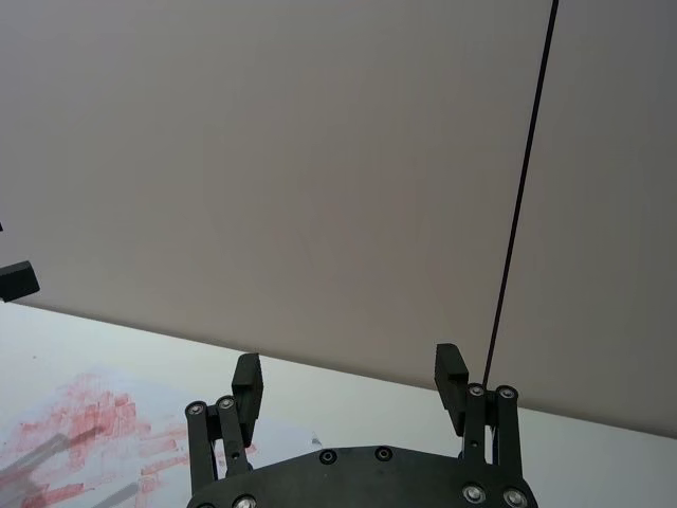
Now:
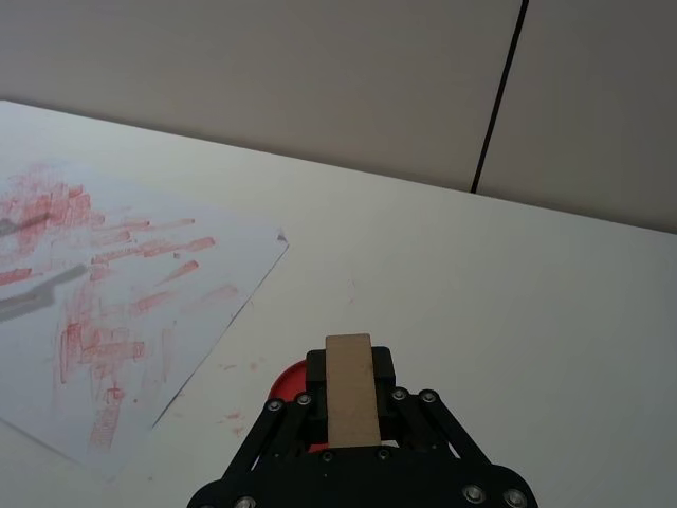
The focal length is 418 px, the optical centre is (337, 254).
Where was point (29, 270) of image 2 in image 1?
[80, 485]
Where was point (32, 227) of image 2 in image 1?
[81, 438]
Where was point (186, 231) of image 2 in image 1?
hidden
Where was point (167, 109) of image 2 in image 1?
[204, 320]
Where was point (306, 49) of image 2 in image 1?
[331, 279]
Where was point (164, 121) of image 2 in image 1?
[199, 329]
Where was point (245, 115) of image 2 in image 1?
[274, 326]
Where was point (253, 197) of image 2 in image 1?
[284, 400]
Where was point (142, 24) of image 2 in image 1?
[196, 259]
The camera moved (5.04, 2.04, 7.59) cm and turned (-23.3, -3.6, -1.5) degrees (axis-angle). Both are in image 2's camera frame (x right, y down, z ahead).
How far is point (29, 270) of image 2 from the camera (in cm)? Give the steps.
In image 1: (80, 485)
Lens distortion: small
Corrected for the turn = (80, 485) rotated by (23.3, 3.6, 1.5) degrees = (139, 286)
Disparity in x = 139 - 29 = 110 px
Pixels from centre = 139 - 337 = -198 px
Depth = (focal length × move right - pixels from centre × move ahead) / disparity = (418 × 5.04 - (-198) × 7.59) / 110 = (2106.72 - (-1502.82)) / 110 = 3609.54 / 110 = 32.8 cm
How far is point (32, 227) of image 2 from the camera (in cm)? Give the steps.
In image 1: (81, 438)
Lens distortion: small
Corrected for the turn = (81, 438) rotated by (23.3, 3.6, 1.5) degrees = (133, 249)
Disparity in x = 133 - 32 = 101 px
Pixels from centre = 133 - 337 = -204 px
Depth = (focal length × move right - pixels from centre × move ahead) / disparity = (418 × 5.04 - (-204) × 7.59) / 101 = (2106.72 - (-1548.36)) / 101 = 3655.08 / 101 = 36.2 cm
